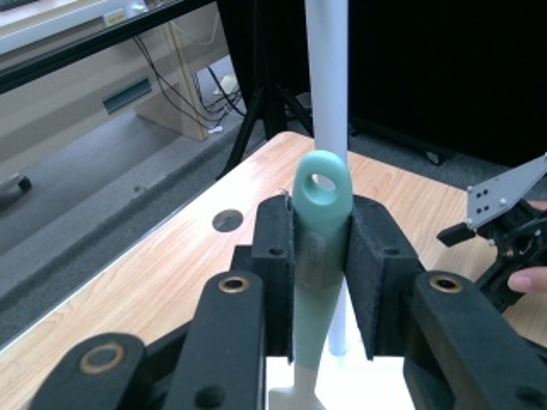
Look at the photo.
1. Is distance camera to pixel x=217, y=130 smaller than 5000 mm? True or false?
True
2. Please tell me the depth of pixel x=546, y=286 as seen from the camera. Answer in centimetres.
That's 33.5 cm.
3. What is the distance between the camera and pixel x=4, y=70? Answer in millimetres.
Estimated at 872 mm.
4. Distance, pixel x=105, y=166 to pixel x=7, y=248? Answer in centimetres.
About 56.2 cm apart.
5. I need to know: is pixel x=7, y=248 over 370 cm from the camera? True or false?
False
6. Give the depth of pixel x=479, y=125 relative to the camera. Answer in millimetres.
1361 mm or so.
